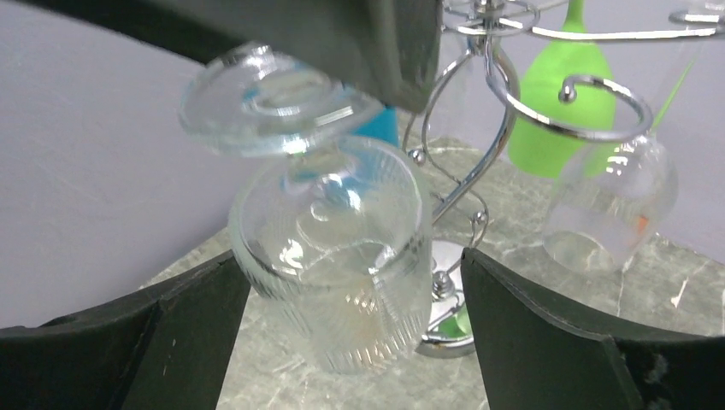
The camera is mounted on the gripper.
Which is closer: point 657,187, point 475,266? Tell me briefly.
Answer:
Point 475,266 is closer to the camera.
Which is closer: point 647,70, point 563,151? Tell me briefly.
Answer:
Point 563,151 is closer to the camera.
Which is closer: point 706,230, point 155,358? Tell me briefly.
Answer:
Point 155,358 is closer to the camera.
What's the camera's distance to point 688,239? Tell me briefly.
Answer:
Close to 469 millimeters.
